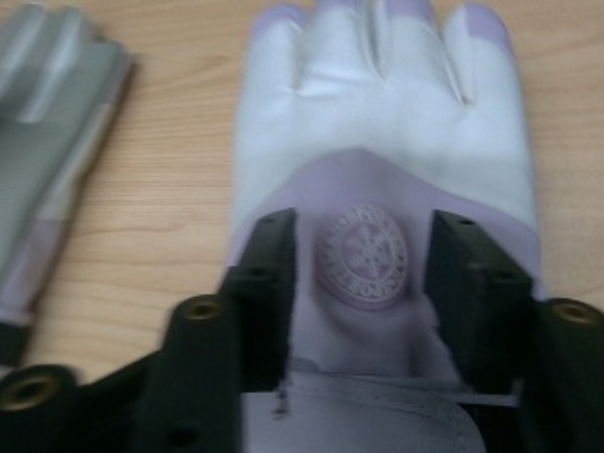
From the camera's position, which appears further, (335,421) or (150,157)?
(150,157)

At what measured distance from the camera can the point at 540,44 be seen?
174 millimetres

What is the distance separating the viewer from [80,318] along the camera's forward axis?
173 mm

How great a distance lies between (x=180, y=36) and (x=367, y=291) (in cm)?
19.3

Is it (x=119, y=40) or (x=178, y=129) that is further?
(x=119, y=40)

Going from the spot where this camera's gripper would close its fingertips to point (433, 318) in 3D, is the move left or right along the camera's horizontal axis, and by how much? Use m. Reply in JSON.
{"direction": "right", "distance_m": 0.018}

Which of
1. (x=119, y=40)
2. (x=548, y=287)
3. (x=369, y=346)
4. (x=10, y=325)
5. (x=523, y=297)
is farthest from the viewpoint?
(x=119, y=40)

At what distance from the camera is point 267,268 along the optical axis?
7.6cm

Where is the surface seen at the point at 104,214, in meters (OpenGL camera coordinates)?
(-0.089, 0.006, -0.191)

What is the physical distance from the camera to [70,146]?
0.19 meters

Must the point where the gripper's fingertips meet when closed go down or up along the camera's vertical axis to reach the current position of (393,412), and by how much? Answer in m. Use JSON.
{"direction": "down", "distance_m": 0.032}

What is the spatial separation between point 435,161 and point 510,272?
0.203ft

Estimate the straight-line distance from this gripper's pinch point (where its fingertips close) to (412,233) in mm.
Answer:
17

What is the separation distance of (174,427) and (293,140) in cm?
11.0

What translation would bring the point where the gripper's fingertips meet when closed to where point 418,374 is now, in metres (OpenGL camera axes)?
(0.013, -0.029, 0.016)

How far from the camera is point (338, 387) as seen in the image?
0.285 ft

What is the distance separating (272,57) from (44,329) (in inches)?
5.75

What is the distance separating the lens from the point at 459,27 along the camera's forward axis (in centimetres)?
15.5

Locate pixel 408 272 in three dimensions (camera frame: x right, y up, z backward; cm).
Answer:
(2.8, -1.2, -10.6)

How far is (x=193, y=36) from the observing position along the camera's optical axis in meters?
0.23

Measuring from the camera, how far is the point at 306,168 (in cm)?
13.2

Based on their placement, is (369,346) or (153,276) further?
(153,276)

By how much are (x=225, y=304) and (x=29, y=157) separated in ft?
0.51

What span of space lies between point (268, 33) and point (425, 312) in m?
0.13

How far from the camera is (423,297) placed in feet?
0.34

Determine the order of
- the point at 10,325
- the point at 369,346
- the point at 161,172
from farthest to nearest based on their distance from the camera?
the point at 161,172 > the point at 10,325 > the point at 369,346

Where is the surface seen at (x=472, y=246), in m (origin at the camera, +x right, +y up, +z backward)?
(0.033, -0.004, -0.079)
